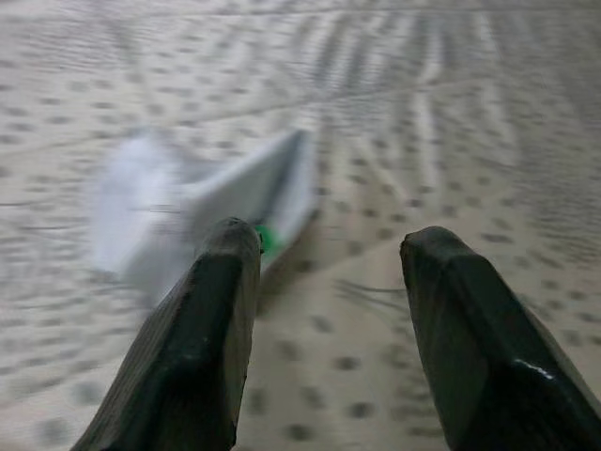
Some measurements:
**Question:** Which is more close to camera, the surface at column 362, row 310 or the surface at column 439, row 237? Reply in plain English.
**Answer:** Going with the surface at column 439, row 237.

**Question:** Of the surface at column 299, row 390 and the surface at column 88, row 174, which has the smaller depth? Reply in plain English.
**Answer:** Closer: the surface at column 299, row 390

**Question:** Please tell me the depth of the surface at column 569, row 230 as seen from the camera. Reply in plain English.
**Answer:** Approximately 23.5 cm.

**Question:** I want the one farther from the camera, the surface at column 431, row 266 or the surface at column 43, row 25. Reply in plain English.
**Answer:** The surface at column 43, row 25, by depth.

